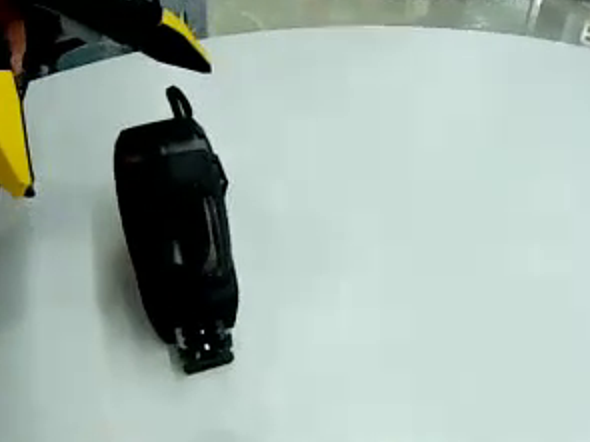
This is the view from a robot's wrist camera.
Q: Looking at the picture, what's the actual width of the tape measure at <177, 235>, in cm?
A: 4.5 centimeters
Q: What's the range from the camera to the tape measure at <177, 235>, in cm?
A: 17.1 centimeters
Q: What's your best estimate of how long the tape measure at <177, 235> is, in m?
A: 0.115 meters
